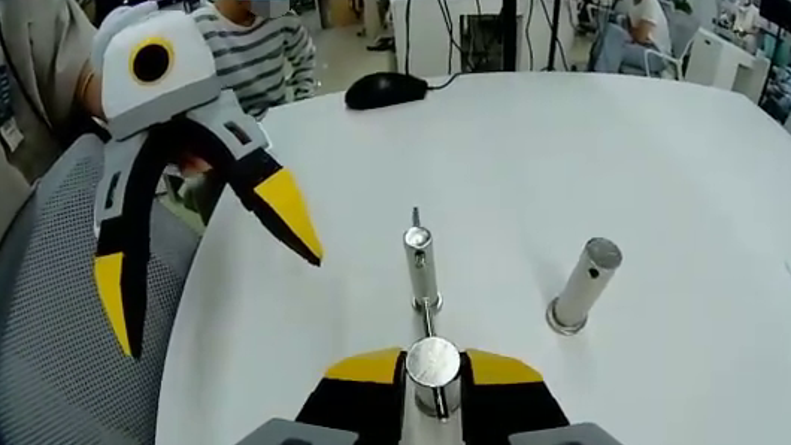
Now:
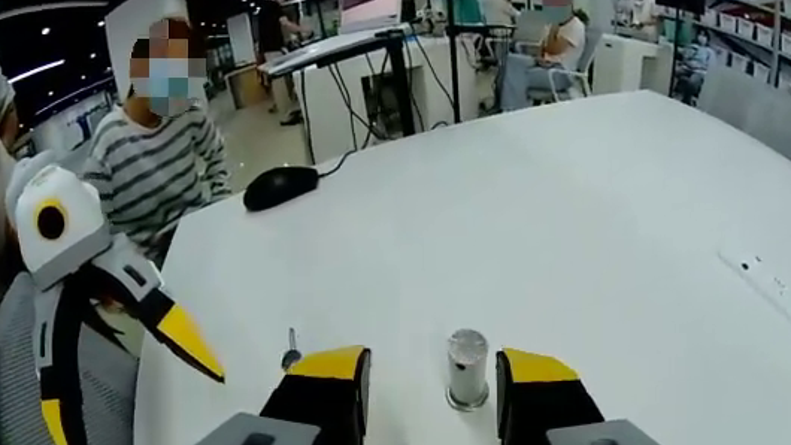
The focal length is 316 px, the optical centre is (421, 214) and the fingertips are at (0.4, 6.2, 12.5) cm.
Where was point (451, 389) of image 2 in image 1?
[556, 304]
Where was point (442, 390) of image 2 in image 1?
[542, 308]
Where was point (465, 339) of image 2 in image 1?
[600, 248]
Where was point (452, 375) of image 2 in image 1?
[572, 285]
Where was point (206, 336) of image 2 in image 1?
[310, 209]
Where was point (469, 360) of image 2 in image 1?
[603, 268]
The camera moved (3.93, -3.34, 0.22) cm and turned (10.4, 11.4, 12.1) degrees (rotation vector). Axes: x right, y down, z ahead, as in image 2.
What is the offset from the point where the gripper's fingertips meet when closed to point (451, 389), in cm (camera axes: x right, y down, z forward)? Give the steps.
In image 1: (556, 304)
Lens distortion: too large to triangulate
Estimated depth ≈ 16.0 cm
Right of the camera ≈ 1.7 cm
Down from the camera ≈ 9.9 cm
Offset = (right, down, depth) − fingertips = (1.7, 9.9, 16.0) − (0.4, 6.2, 12.5) = (1.3, 3.7, 3.5) cm
Between the fingers? no
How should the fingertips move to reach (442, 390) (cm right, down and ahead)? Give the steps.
In image 1: (542, 308)
Lens distortion: too large to triangulate
Estimated depth ≈ 17.8 cm
Right of the camera ≈ 1.3 cm
Down from the camera ≈ 11.1 cm
Offset = (right, down, depth) − fingertips = (1.3, 11.1, 17.8) − (0.4, 6.2, 12.5) = (0.9, 4.9, 5.3) cm
Between the fingers? no
